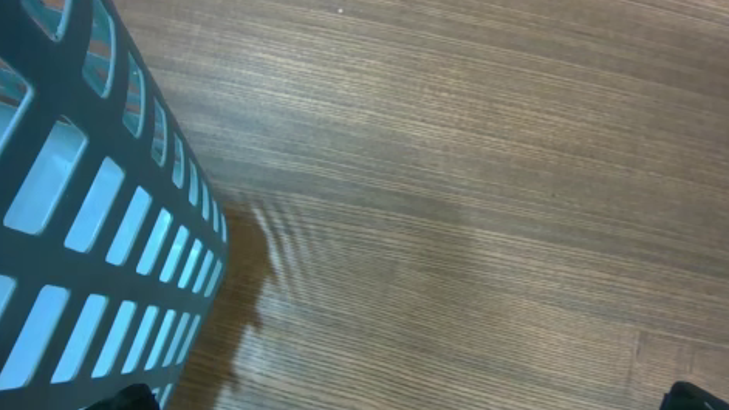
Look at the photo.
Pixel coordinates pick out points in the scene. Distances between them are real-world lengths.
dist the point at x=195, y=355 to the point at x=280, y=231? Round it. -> Approximately 4 in.
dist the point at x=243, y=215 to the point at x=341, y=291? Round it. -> Approximately 3 in.
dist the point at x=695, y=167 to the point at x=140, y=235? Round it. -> Approximately 14 in.
